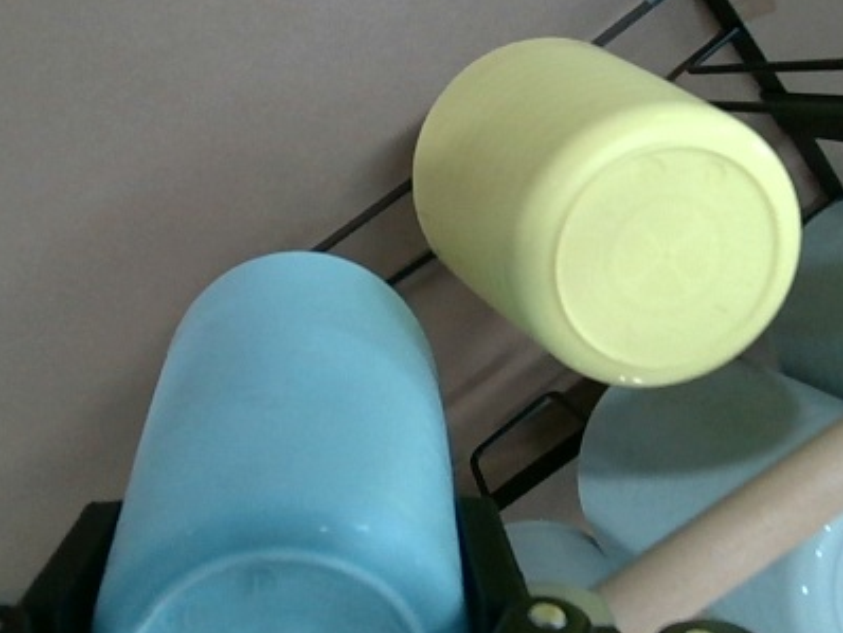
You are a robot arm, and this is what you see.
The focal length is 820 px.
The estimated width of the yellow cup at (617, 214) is 6 cm.
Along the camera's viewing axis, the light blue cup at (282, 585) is 11 cm out.
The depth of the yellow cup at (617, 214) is 15 cm.
